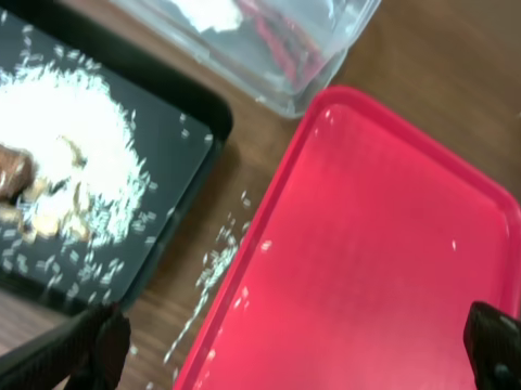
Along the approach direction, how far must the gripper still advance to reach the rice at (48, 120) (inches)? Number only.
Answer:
8
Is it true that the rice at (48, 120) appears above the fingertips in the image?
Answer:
yes
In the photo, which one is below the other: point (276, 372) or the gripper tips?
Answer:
point (276, 372)
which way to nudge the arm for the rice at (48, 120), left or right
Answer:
left
